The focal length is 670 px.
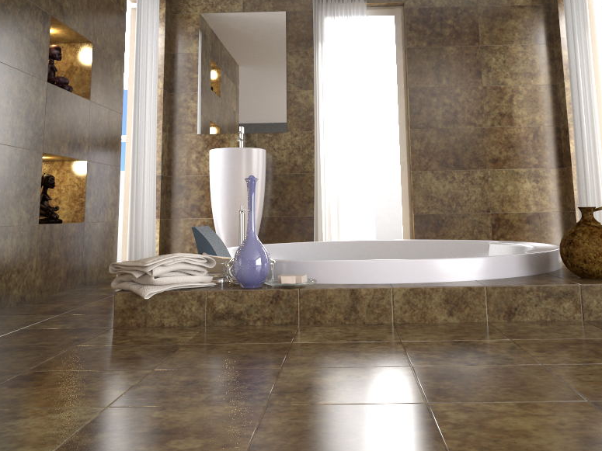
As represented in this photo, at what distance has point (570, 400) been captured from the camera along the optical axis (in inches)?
58.1

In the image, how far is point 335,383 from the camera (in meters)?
1.68

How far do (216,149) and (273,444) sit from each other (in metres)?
4.24

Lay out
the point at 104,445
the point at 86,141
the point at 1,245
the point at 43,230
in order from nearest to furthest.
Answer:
the point at 104,445 → the point at 1,245 → the point at 43,230 → the point at 86,141

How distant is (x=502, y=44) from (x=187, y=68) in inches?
108

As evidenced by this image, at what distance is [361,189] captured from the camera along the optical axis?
5634 mm

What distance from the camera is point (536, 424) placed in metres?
1.33

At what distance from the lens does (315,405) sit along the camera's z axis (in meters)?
1.50

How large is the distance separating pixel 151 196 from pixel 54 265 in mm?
1585

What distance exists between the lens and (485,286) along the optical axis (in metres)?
2.47

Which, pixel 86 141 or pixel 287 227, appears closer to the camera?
pixel 86 141

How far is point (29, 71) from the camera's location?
3205 millimetres

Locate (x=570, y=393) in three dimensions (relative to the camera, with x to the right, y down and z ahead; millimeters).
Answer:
(581, 354, 1529)

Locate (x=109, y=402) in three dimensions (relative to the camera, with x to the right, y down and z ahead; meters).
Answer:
(-0.41, 0.37, 1.57)

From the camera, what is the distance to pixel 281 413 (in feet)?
4.75

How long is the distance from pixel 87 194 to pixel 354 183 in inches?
92.2

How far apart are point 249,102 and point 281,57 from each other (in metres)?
0.49

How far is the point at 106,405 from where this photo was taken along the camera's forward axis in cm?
154

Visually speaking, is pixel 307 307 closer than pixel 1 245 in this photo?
Yes

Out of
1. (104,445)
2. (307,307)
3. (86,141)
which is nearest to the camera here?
(104,445)

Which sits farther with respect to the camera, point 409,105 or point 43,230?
point 409,105

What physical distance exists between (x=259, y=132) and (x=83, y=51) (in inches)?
78.5

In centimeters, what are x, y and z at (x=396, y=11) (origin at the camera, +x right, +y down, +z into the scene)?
(85, -188, 572)
